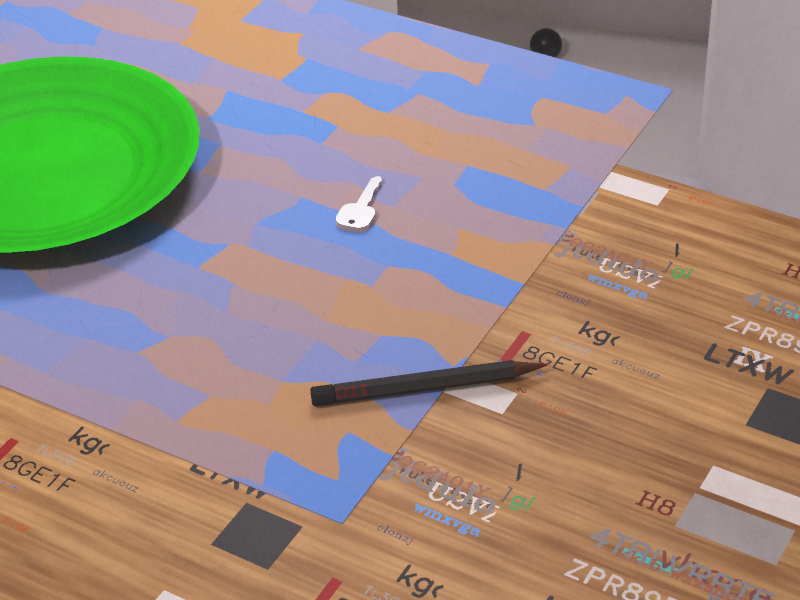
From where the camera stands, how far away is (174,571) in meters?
0.82

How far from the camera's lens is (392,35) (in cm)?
115.3

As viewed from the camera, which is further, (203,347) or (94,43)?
(94,43)

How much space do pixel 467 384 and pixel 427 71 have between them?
287mm

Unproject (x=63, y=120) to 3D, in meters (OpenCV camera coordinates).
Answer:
(-0.206, -0.110, 1.088)

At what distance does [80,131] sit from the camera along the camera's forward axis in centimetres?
107.9

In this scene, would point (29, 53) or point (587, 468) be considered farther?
point (29, 53)

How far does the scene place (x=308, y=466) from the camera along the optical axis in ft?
2.85

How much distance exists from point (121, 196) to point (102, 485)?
220mm

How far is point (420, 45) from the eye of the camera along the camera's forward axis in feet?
3.75

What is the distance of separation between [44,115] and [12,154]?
0.133 feet

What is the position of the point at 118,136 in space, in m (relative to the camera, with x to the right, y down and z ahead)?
(-0.170, -0.099, 1.074)

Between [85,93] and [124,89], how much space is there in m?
0.03

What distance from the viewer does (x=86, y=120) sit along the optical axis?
1.09 metres

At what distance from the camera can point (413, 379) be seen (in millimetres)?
897

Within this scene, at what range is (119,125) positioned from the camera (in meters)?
1.08

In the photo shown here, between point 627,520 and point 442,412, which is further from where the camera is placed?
point 442,412
